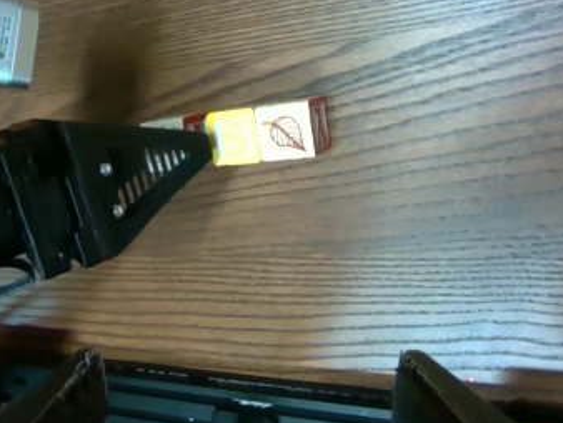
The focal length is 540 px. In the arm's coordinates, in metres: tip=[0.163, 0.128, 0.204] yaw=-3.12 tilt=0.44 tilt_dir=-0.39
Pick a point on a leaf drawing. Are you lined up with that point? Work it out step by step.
Leaf drawing: pixel (287, 134)
Spot straight below the gripper: (412, 153)
Offset right in the picture ~ -0.060 m
Offset up in the picture ~ 0.009 m
Picture right, in the arm's axes = (cos(yaw), sin(yaw)) = (cos(-3.12), sin(-3.12)) = (-1.000, -0.022)
Picture up, in the arm's axes = (-sin(yaw), cos(yaw)) = (0.022, -1.000)
Move = offset right * picture right + offset up * picture up = -0.060 * (-1.000, -0.022) + 0.009 * (0.022, -1.000) = (0.060, -0.008) m
New position = tip + move = (0.163, 0.128) + (0.060, -0.008) = (0.223, 0.120) m
Length of the move = sqrt(0.060**2 + (-0.008)**2) = 0.061 m
Lined up (within 0.02 m)? 0.061 >= 0.02, so no
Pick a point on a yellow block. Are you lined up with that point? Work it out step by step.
Yellow block: pixel (230, 124)
Spot straight below the gripper: (412, 153)
Offset right in the picture ~ -0.093 m
Offset up in the picture ~ 0.013 m
Picture right, in the arm's axes = (cos(yaw), sin(yaw)) = (cos(-3.12), sin(-3.12)) = (-1.000, -0.022)
Picture up, in the arm's axes = (-sin(yaw), cos(yaw)) = (0.022, -1.000)
Move = offset right * picture right + offset up * picture up = -0.093 * (-1.000, -0.022) + 0.013 * (0.022, -1.000) = (0.093, -0.011) m
New position = tip + move = (0.163, 0.128) + (0.093, -0.011) = (0.256, 0.117) m
Length of the move = sqrt(0.093**2 + (-0.011)**2) = 0.094 m
Lined up (within 0.02 m)? 0.094 >= 0.02, so no
